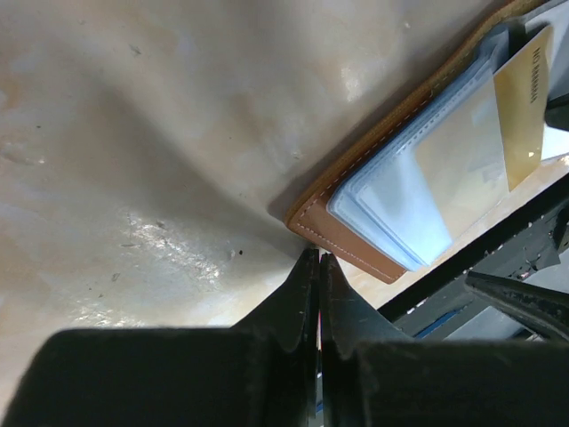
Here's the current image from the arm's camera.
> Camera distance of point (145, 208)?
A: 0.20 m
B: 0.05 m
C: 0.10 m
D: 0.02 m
C: 0.10 m
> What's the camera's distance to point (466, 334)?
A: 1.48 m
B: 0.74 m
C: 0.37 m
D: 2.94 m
C: 0.37 m
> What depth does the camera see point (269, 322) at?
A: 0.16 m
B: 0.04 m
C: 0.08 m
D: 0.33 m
C: 0.08 m
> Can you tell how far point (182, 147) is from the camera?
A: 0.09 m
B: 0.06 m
A: 0.09 m
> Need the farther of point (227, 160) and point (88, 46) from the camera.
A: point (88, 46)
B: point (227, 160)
B: point (227, 160)
